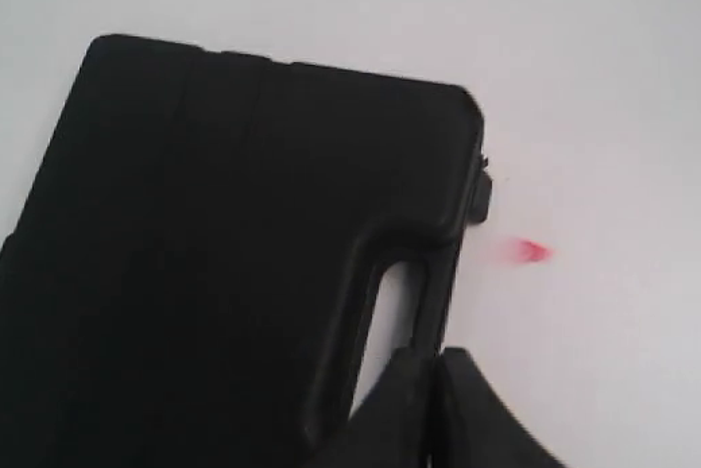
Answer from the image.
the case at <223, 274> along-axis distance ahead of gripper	0.184 m
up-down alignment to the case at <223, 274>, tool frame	down 0.046 m
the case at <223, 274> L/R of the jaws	left
